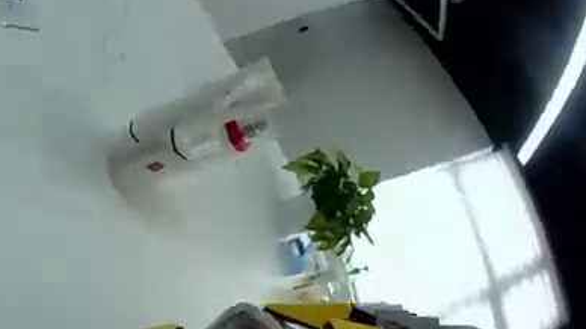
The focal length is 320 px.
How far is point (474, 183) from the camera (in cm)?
219.0
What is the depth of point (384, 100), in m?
2.702
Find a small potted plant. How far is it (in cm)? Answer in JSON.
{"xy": [337, 187], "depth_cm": 103.9}
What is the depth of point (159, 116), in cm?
29.8
